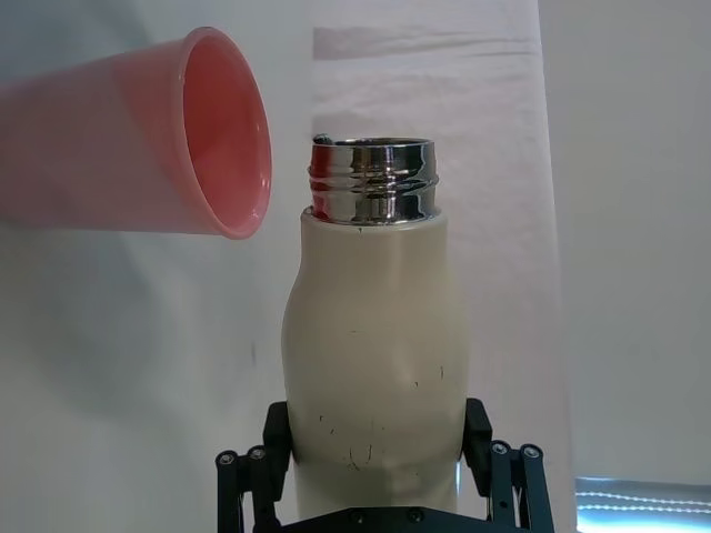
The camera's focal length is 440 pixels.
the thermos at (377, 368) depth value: 138 millimeters
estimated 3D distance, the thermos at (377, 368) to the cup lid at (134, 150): 95 millimeters
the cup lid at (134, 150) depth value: 121 millimeters
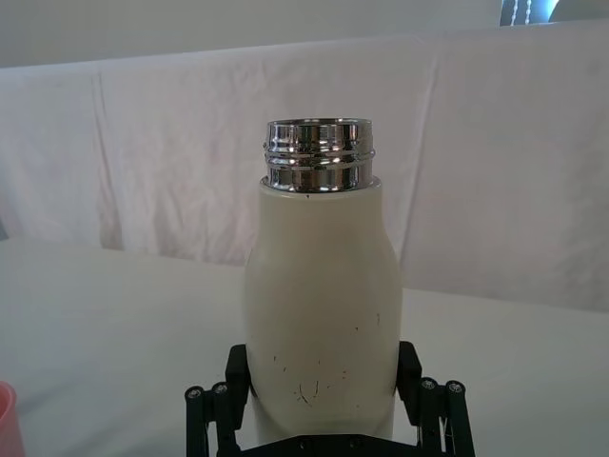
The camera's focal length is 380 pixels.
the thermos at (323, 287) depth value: 132 millimeters
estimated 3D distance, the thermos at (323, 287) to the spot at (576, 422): 274 millimeters
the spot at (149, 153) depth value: 624 millimeters
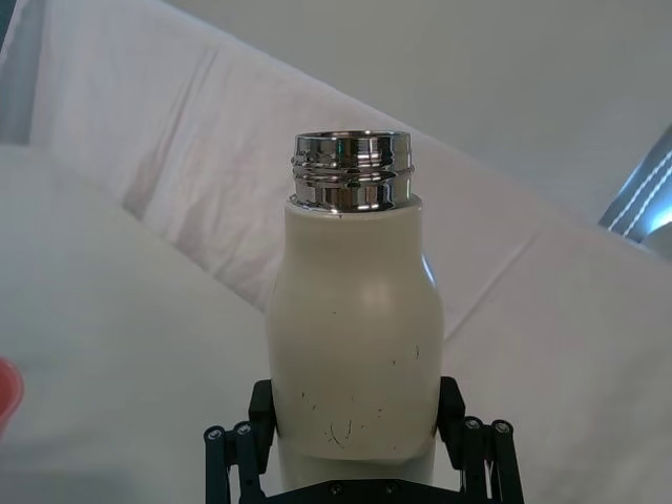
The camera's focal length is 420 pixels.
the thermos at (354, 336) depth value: 132 millimeters
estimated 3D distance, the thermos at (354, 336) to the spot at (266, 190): 512 millimeters
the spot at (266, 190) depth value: 615 millimeters
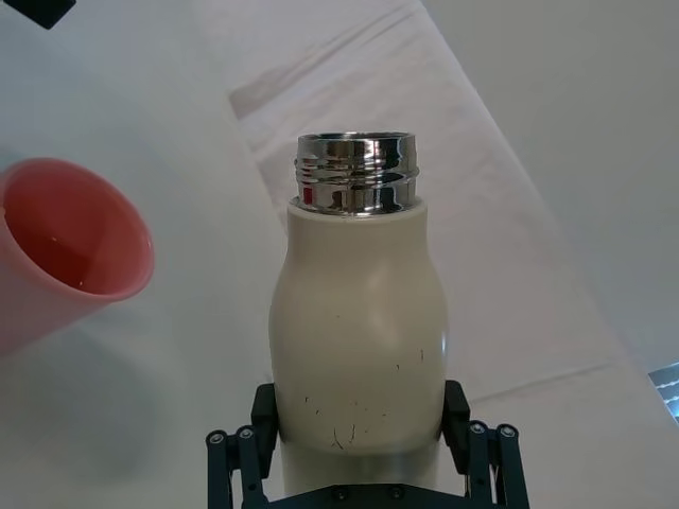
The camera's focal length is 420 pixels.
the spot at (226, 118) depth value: 585 millimeters
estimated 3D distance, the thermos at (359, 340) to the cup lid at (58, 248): 169 millimeters
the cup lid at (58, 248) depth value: 208 millimeters
